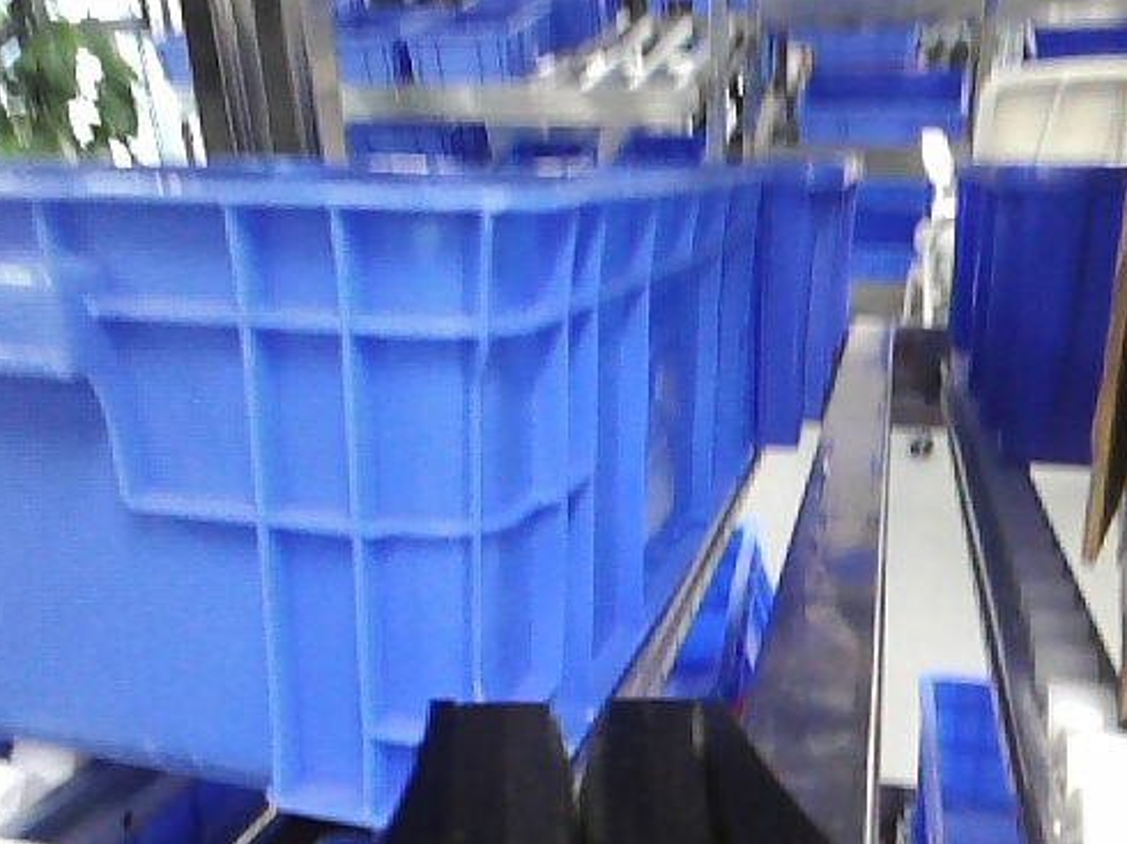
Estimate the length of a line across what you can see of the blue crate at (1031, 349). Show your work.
Actual size ~ 16.7 cm
Endpoints: (1024, 462), (1044, 166)
Size in pixels = sqrt((1044 - 1024)**2 + (462 - 166)**2) = 297 px
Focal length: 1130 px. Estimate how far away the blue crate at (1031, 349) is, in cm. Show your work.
Distance from the camera = focal length * actual size / size in pixels = 1130 * 16.7 / 297 = 63.5 cm
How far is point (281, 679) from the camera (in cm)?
30.2
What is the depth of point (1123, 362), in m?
0.357
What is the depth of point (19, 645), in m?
0.334
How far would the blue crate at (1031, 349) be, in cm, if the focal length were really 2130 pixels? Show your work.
Distance from the camera = focal length * actual size / size in pixels = 2130 * 16.7 / 297 = 119.8 cm
